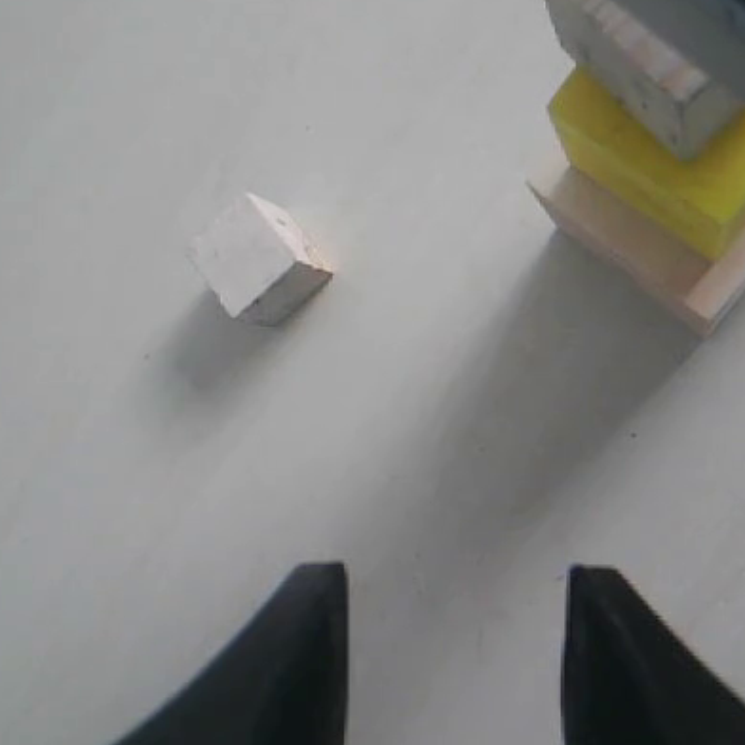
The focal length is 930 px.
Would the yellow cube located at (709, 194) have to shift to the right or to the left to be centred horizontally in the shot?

Left

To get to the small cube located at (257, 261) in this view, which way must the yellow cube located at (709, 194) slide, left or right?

Left

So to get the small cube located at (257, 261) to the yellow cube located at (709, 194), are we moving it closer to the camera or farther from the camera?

Closer

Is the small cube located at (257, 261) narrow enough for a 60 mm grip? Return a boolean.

True

